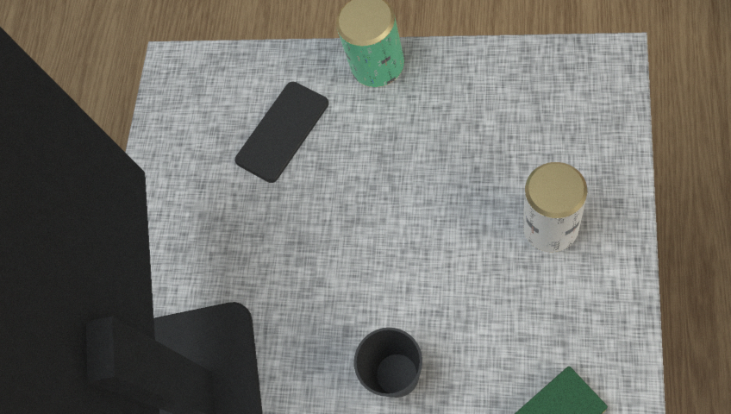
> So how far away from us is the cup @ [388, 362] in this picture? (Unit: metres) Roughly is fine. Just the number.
0.96
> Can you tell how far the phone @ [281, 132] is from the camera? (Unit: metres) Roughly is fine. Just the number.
1.09
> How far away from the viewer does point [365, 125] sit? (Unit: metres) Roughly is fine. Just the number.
1.08
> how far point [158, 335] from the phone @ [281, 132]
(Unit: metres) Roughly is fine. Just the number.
0.31
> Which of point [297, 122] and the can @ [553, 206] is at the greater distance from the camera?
point [297, 122]
